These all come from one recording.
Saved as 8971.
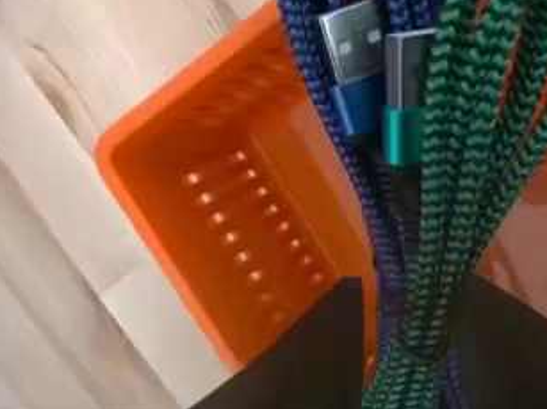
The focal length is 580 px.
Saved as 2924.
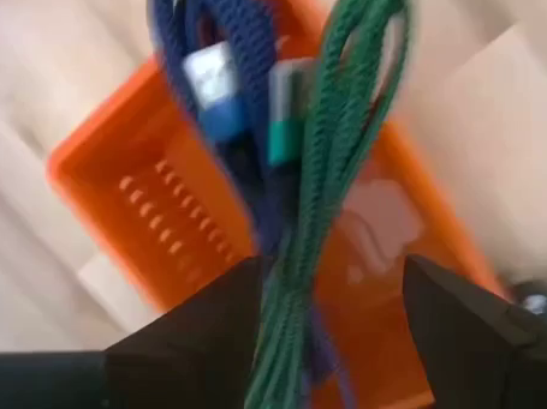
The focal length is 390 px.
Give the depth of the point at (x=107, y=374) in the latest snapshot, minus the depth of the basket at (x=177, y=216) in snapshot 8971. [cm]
-13.1 centimetres.
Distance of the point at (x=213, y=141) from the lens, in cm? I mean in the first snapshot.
About 18.2 centimetres.
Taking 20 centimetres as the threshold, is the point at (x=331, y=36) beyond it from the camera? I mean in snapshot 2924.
No.
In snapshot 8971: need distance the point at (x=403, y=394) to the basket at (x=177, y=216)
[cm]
About 8.3 centimetres.
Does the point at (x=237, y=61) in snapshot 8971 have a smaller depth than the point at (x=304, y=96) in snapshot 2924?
No.
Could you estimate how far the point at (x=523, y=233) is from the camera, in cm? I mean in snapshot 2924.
About 17.9 centimetres.
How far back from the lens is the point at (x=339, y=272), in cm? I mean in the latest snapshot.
About 20.2 centimetres.
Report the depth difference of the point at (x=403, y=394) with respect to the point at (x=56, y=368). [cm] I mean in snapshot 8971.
About -19.9 centimetres.
